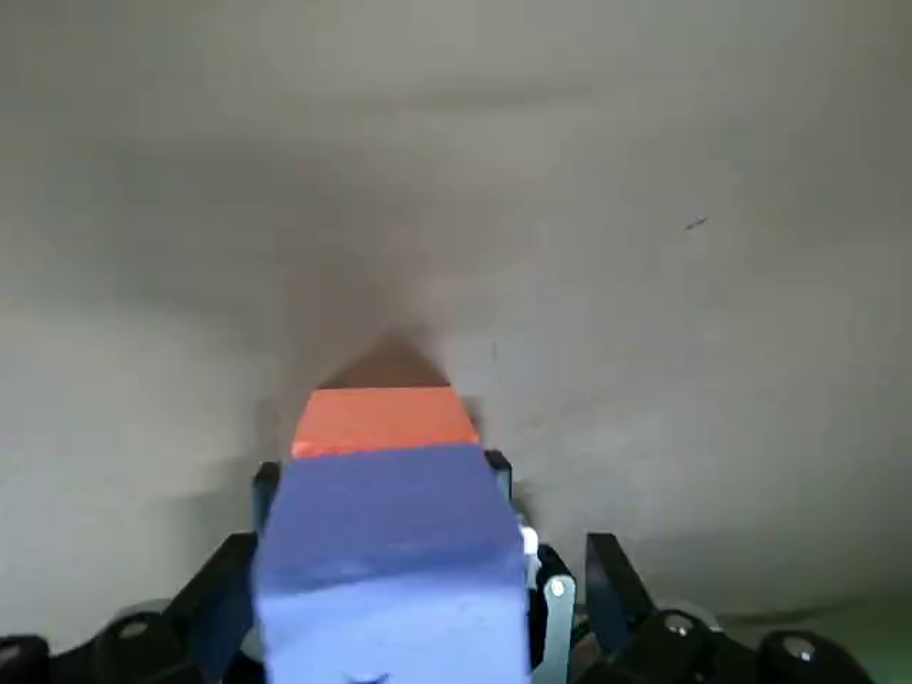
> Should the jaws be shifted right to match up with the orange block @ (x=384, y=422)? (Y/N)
N
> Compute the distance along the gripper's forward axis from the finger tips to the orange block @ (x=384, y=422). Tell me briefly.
Looking down the gripper's axis, the fingertips are behind the orange block @ (x=384, y=422) by 0.034 metres.
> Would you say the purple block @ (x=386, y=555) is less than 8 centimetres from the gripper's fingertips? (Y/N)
Y
